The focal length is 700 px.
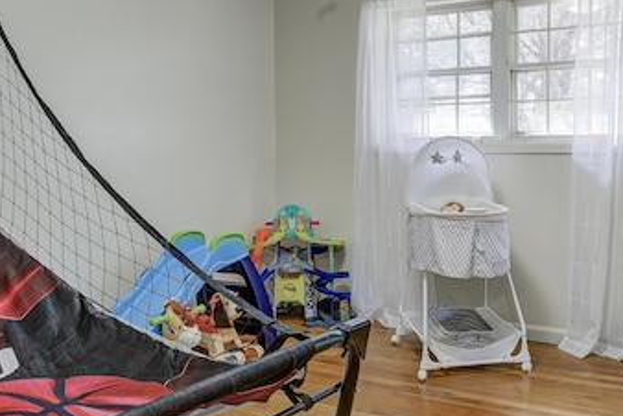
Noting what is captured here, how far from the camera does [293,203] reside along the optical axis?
5.10 meters

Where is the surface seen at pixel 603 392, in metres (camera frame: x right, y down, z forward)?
(1.38, 0.87, 3.22)

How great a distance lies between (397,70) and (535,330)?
5.93 feet

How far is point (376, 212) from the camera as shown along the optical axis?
4488 millimetres

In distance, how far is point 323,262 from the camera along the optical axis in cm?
491

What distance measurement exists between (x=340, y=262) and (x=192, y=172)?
1.20 metres

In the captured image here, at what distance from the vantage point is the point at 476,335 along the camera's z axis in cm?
387

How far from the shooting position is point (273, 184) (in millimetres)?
5167

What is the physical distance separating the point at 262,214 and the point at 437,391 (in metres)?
2.12

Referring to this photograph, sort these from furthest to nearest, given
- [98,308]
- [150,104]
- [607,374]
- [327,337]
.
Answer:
[150,104] → [607,374] → [98,308] → [327,337]

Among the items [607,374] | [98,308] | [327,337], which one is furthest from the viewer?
[607,374]

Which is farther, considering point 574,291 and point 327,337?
point 574,291

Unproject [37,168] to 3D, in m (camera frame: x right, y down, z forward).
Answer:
(-1.33, -0.20, 3.59)

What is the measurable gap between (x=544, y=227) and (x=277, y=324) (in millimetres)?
2414

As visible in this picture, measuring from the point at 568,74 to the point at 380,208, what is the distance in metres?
1.41

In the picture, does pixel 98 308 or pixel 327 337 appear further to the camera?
pixel 98 308

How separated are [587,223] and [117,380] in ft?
8.70

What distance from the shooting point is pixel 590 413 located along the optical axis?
9.81 ft

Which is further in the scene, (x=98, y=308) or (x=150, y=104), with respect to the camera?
(x=150, y=104)

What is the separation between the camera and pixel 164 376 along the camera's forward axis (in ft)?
6.77

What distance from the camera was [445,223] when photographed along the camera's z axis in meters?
3.61

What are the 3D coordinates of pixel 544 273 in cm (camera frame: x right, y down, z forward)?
(138, 39, 405)

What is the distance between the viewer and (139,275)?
4.03 meters
